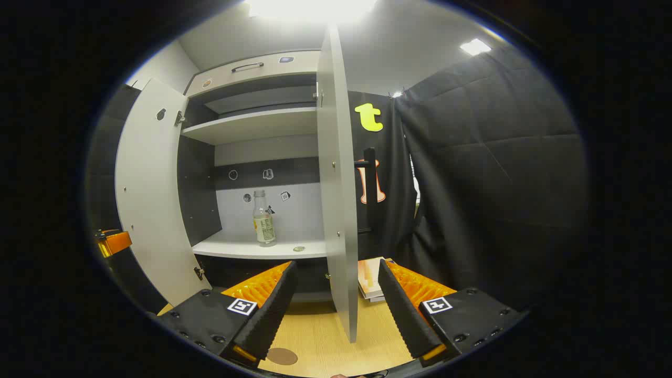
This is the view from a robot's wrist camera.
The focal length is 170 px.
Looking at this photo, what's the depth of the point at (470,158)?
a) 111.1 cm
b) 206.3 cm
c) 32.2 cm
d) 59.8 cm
d
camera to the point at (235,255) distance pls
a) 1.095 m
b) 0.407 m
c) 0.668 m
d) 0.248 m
b
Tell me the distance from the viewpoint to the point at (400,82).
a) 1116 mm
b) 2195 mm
a
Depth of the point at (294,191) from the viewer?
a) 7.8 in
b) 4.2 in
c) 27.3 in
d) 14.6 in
c
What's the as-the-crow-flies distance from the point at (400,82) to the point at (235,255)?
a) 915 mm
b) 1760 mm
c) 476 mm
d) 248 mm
b
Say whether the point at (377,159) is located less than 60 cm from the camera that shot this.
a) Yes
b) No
b
